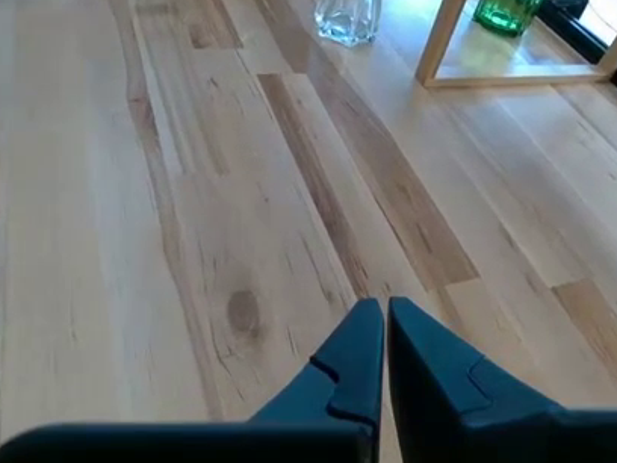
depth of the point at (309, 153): 35.9cm
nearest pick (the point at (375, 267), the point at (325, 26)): the point at (375, 267)
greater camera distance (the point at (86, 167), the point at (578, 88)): the point at (578, 88)
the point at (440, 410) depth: 6.3cm
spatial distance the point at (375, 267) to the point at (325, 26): 28.3cm
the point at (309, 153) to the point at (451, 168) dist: 11.3cm
